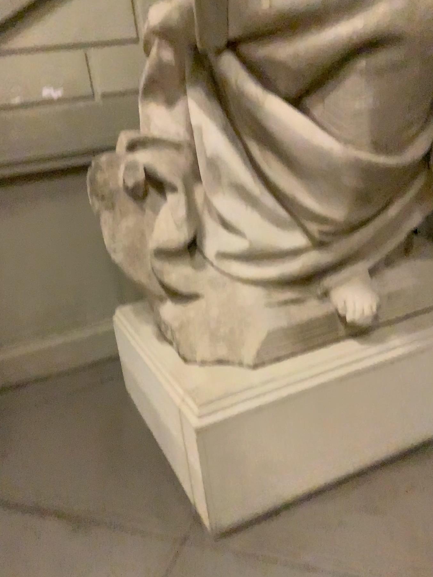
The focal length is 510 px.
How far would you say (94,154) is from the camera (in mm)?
3078

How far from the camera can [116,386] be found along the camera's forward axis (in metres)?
2.78

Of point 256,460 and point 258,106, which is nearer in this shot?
point 258,106

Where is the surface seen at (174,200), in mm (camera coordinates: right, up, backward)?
(-163, 341, -1987)

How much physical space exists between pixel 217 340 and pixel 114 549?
82 centimetres

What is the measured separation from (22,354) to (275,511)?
1.84 m

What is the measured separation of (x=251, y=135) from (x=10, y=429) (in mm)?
1881

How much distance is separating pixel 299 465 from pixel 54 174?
2.15m

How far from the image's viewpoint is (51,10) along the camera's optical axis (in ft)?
9.61

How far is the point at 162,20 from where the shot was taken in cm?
190

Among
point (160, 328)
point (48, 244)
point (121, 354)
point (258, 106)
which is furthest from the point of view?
point (48, 244)

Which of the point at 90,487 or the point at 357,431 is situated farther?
the point at 90,487

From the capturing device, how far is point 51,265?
118 inches

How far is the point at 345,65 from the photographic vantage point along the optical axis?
146 centimetres

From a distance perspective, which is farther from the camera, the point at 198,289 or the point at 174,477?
the point at 174,477

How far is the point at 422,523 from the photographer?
5.72ft

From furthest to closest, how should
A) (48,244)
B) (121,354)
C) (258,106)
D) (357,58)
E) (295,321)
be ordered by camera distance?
(48,244)
(121,354)
(295,321)
(258,106)
(357,58)

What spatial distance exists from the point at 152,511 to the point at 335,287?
109 cm

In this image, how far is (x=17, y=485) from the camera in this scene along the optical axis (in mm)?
2204

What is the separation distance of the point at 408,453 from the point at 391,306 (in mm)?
588

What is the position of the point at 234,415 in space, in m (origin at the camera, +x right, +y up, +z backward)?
(0.06, -0.42, -1.71)

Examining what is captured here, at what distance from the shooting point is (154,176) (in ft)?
6.76

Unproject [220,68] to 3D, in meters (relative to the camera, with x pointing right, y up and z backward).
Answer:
(0.01, 0.74, -1.70)
